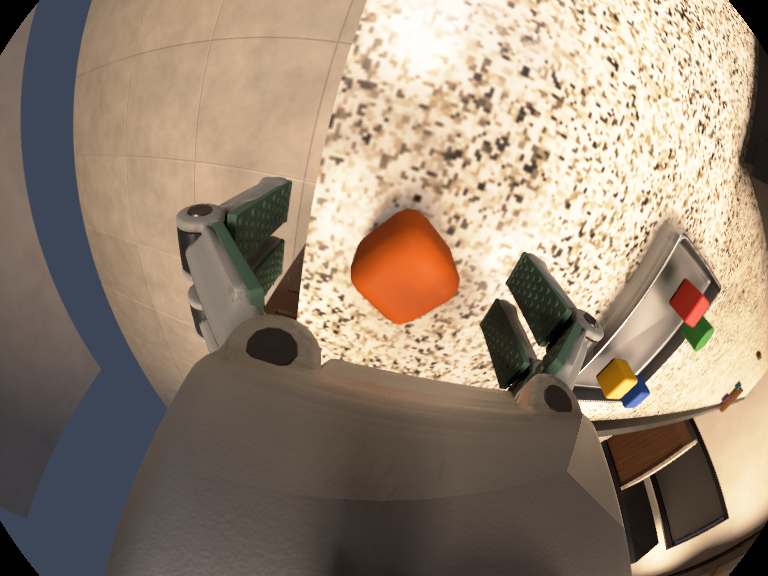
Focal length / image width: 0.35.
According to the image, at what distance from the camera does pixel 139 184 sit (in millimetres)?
1028

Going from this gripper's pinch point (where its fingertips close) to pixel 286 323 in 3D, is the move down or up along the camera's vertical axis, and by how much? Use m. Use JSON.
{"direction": "down", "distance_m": 0.019}

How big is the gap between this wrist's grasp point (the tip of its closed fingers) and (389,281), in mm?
23

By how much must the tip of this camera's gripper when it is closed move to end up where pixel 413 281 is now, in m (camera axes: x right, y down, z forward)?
(0.009, 0.010, 0.020)

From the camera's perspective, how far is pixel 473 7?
3.74 inches

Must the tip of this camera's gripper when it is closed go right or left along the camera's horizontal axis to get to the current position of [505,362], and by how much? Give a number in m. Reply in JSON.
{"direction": "right", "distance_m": 0.049}

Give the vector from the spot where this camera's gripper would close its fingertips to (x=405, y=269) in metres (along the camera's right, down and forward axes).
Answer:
(0.004, 0.003, 0.015)

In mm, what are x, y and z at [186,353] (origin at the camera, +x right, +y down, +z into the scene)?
(-1715, 569, 1867)

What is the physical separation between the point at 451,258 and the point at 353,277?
61 millimetres

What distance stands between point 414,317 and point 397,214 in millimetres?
65

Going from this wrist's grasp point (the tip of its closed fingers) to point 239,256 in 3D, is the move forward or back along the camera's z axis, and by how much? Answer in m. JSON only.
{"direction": "back", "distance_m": 0.072}

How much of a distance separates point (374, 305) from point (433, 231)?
2.28 inches

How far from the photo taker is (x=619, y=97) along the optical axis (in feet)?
0.36

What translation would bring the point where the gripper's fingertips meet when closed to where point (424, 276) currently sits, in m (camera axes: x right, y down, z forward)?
(0.015, 0.007, 0.017)

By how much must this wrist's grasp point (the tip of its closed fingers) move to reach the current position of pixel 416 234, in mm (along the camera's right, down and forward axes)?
(10, -15, 11)

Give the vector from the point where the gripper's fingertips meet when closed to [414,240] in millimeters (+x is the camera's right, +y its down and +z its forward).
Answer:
(8, -11, 10)

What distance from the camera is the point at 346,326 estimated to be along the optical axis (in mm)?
248

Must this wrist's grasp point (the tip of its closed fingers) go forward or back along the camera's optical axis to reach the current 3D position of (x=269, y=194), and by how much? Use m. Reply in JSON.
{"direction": "back", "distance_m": 0.039}

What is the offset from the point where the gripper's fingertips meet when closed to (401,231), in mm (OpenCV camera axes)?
(2, -17, 14)

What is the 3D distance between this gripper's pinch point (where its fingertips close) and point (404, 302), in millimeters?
36
